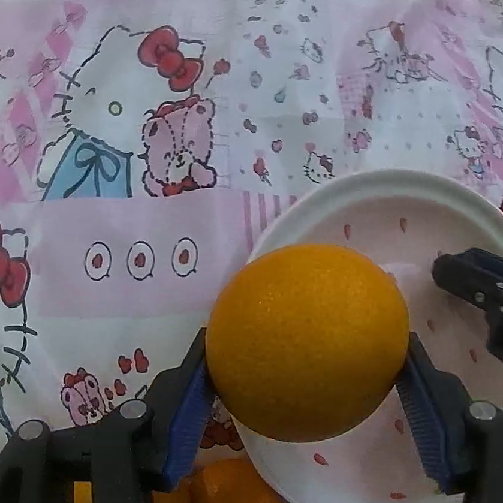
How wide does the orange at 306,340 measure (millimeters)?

55

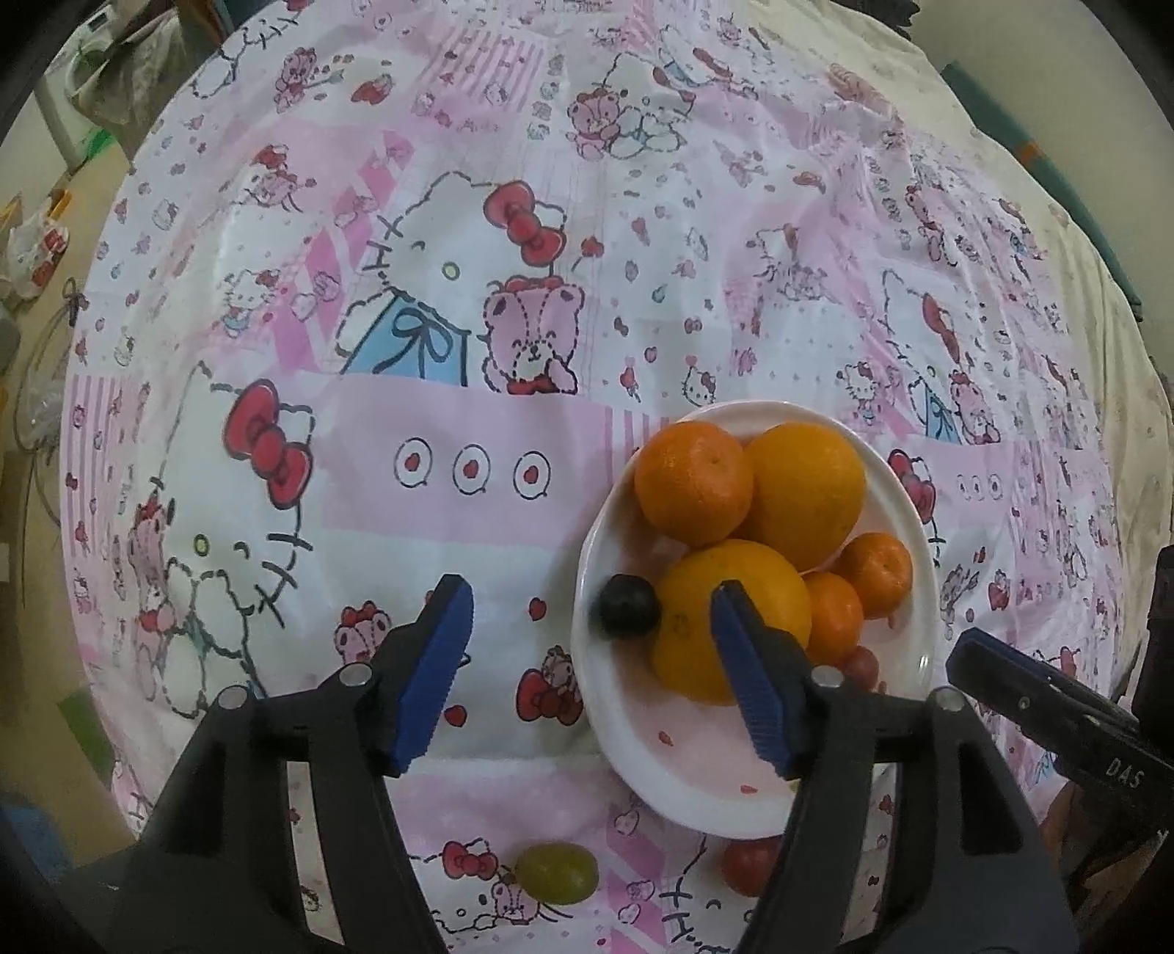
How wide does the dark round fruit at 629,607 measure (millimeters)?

22

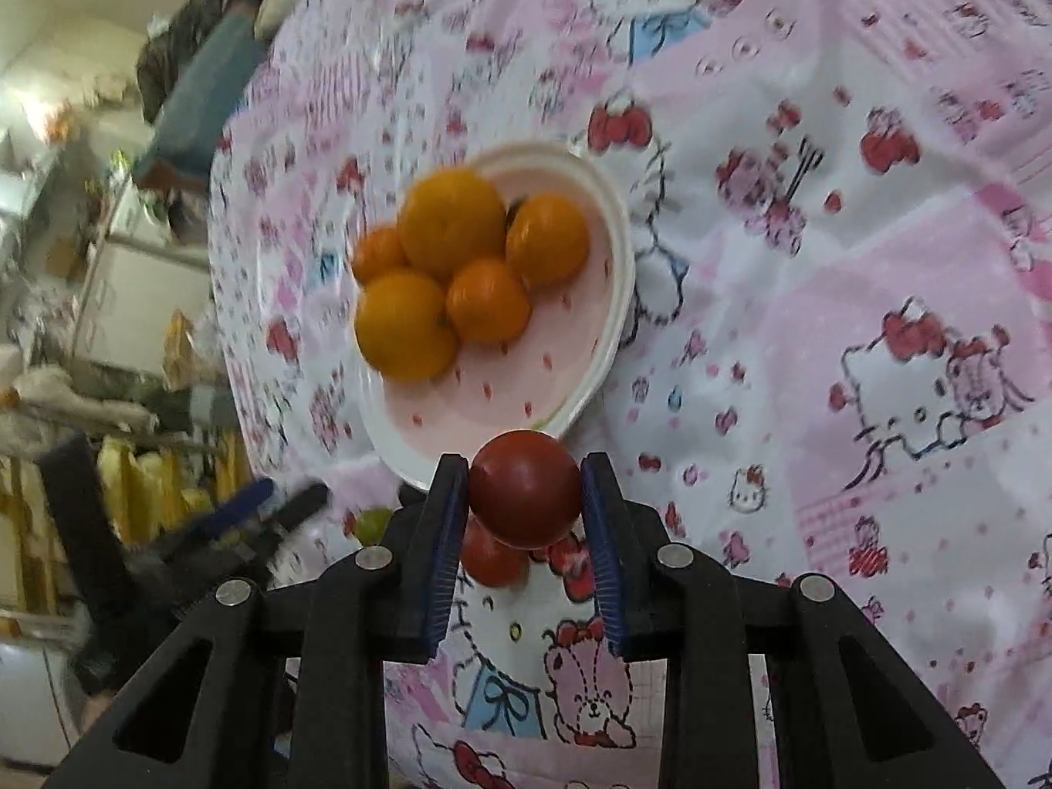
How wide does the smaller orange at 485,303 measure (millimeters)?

41

